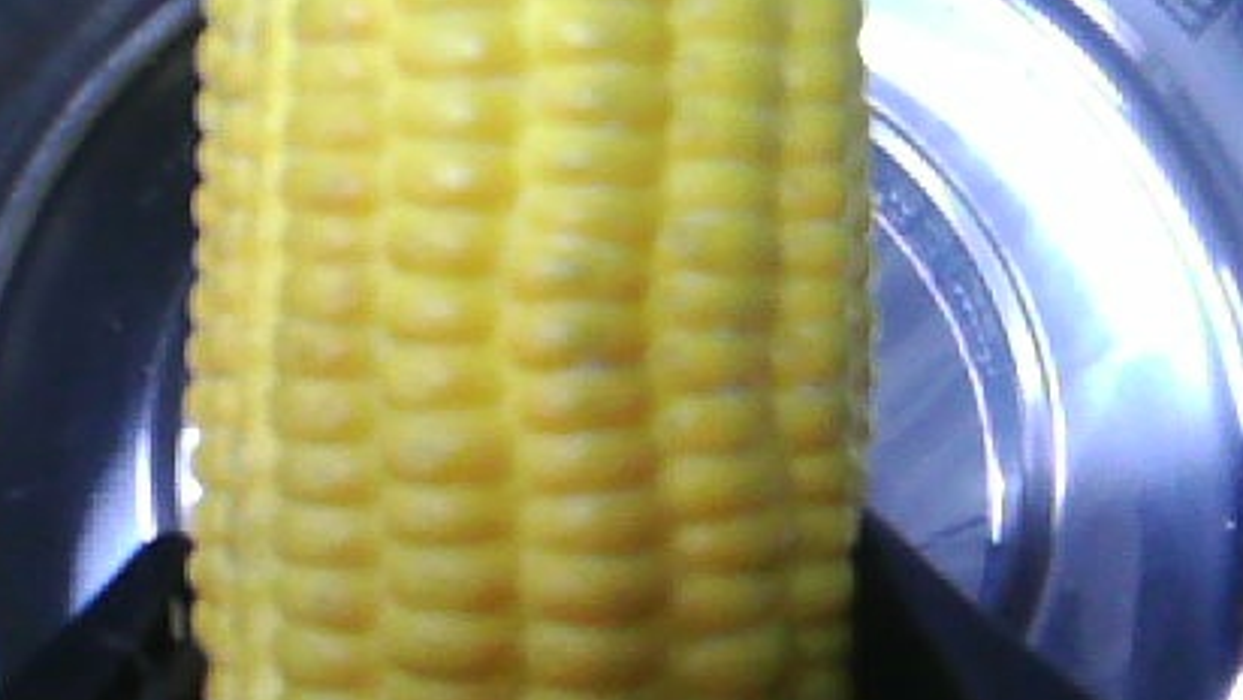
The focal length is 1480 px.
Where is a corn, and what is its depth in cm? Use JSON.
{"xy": [526, 203], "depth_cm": 8.5}
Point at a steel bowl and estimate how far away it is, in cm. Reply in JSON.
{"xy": [1160, 327], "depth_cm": 19.2}
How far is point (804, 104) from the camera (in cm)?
9.1
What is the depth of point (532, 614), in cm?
8.4
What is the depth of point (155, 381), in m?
0.21
